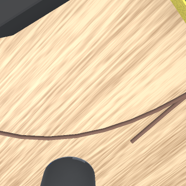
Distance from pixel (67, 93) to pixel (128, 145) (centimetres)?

My estimate is 8.3 centimetres.

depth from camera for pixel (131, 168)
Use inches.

Looks like 7.6 inches.

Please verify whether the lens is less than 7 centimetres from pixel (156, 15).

No.

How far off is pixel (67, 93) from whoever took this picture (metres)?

About 0.155 metres.

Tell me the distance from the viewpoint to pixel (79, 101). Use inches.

6.3 inches or so.

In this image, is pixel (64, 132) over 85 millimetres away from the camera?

Yes.

